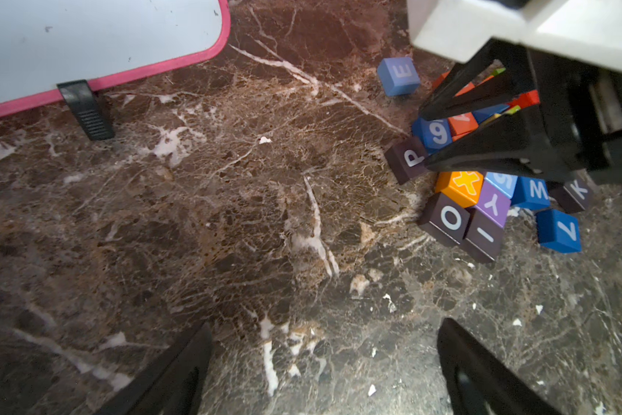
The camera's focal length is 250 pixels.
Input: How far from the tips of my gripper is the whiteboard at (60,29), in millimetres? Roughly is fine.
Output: 196
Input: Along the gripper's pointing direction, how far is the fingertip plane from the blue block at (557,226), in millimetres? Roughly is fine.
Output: 123
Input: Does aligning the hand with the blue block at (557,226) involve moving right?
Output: Yes.
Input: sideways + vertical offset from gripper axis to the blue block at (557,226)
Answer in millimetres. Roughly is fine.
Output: right: 210 and down: 38
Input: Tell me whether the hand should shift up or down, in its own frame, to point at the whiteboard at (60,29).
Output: up
